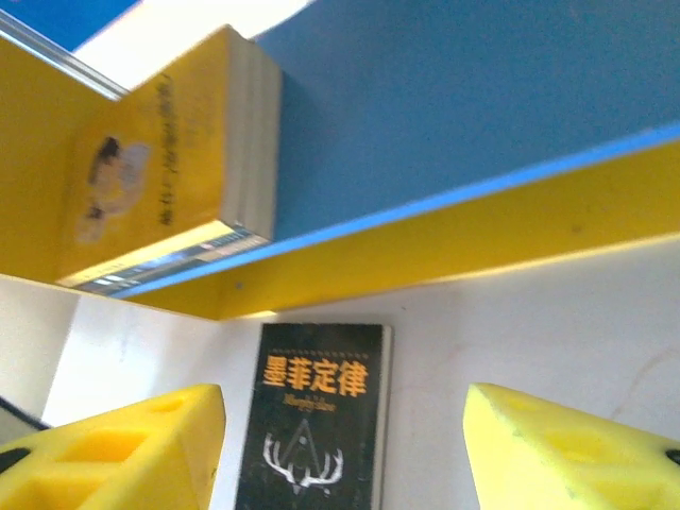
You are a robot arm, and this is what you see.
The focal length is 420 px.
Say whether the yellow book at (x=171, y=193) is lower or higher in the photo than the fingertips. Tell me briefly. The yellow book at (x=171, y=193) is higher in the photo.
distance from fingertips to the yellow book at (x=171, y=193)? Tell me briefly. From the end effector fingertips to the yellow book at (x=171, y=193) it is 22 cm.
